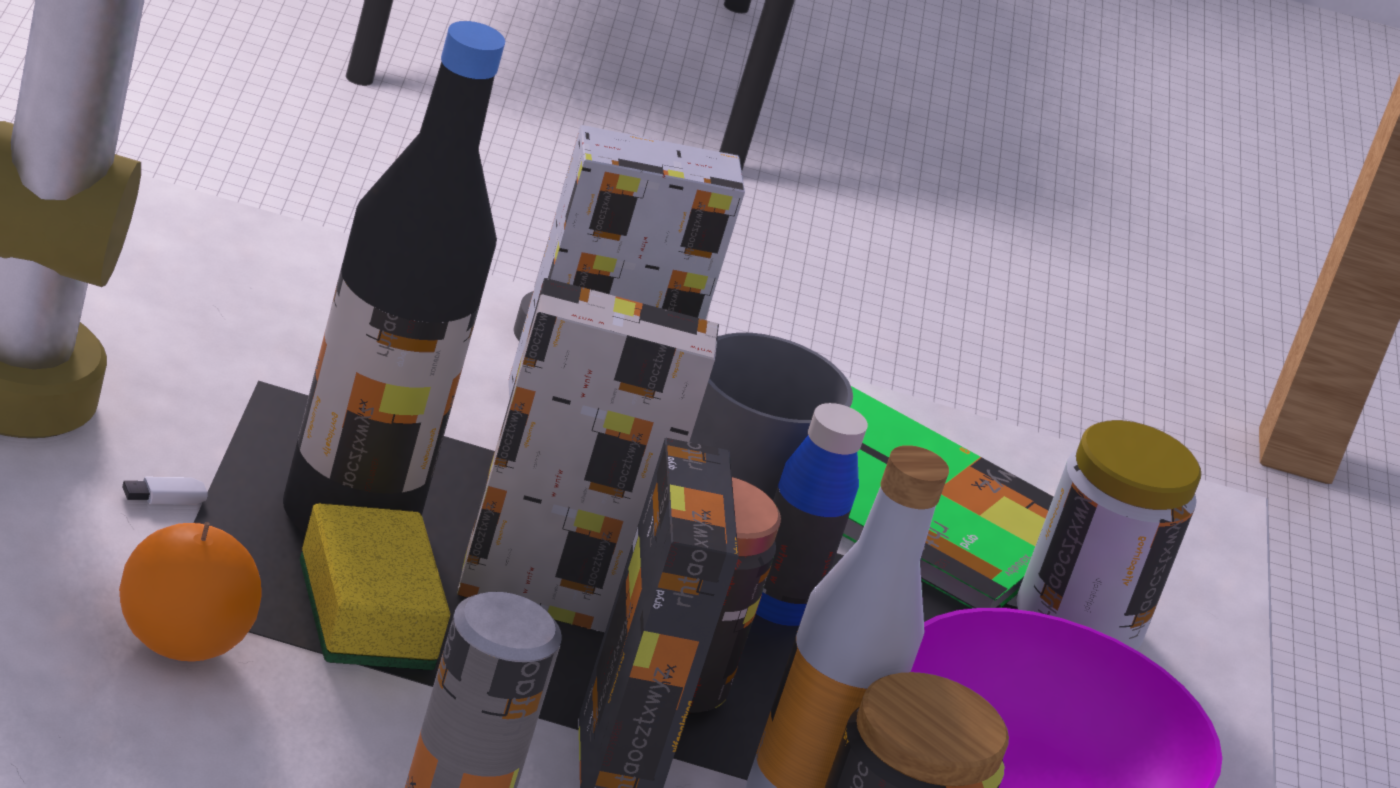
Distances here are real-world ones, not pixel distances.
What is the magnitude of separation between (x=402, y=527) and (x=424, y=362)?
0.091 metres

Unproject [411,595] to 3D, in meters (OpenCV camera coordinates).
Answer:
(-0.150, 0.105, 2.116)

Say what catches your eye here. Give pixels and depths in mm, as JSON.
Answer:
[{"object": "bottle", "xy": [812, 510], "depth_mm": 2214}, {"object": "jar", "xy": [920, 737], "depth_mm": 1967}]

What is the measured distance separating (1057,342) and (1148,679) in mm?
1763

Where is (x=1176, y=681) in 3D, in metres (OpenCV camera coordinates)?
(0.259, 0.156, 2.216)

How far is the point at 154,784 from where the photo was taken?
6.536 ft

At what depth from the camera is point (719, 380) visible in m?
2.303

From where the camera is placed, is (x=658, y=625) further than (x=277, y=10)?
No

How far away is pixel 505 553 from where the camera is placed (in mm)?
2179

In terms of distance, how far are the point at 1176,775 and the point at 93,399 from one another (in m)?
0.623

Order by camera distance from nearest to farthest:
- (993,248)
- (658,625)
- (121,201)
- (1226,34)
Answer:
(658,625)
(121,201)
(993,248)
(1226,34)

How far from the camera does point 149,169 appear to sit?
3.795 meters

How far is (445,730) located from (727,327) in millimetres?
1889

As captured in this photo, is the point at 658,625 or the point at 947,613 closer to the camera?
the point at 658,625

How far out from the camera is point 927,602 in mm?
2311

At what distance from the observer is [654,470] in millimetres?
2146

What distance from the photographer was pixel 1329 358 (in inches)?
149.86

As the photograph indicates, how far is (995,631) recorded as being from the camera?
223.2cm
